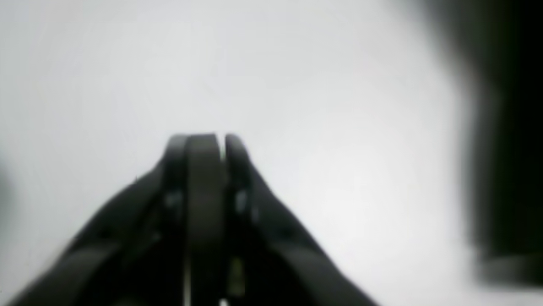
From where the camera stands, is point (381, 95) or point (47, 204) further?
point (381, 95)

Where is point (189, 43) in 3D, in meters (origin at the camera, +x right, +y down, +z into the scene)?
(-0.034, -0.045, 0.186)

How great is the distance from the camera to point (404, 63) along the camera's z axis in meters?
0.227

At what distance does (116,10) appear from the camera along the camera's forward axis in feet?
0.579

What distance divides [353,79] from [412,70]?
0.032 metres

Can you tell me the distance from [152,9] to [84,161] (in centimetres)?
6.7

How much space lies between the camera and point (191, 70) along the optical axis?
185 mm

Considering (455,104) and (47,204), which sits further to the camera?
(455,104)

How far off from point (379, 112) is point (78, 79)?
5.18 inches

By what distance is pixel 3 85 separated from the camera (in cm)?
15.7

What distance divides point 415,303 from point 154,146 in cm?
13.8

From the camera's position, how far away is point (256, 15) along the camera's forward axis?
0.199m

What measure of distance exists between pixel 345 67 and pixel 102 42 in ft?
0.348

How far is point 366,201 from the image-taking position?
0.211m

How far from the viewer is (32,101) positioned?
160 mm

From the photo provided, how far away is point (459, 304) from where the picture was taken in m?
0.228

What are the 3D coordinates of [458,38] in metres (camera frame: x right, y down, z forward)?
(0.090, -0.056, 0.242)

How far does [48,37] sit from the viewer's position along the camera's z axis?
0.165 meters

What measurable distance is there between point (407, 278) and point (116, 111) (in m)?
0.148

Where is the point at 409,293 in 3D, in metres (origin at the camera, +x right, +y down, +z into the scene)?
(0.061, 0.064, 0.217)

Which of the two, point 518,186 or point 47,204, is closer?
point 47,204
